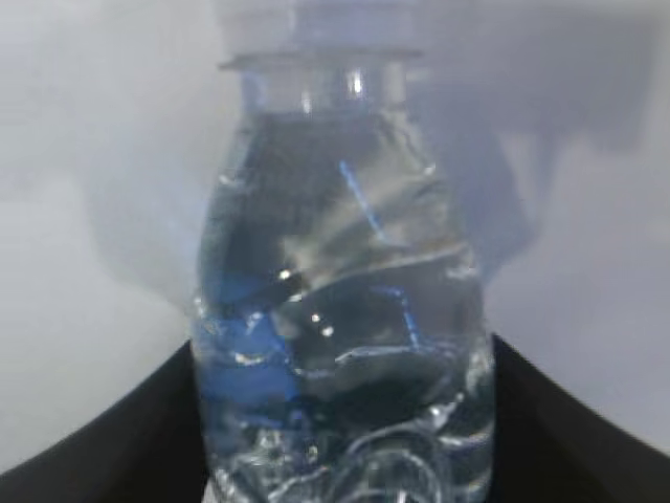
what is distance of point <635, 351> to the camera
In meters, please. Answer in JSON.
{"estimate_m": 0.146}
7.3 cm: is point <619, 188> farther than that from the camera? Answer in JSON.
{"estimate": true}
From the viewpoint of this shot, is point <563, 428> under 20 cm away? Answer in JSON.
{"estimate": true}
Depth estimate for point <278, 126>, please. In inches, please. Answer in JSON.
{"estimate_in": 4.6}
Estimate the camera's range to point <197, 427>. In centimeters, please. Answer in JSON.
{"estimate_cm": 10.0}
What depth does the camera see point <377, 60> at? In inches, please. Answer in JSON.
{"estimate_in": 4.5}
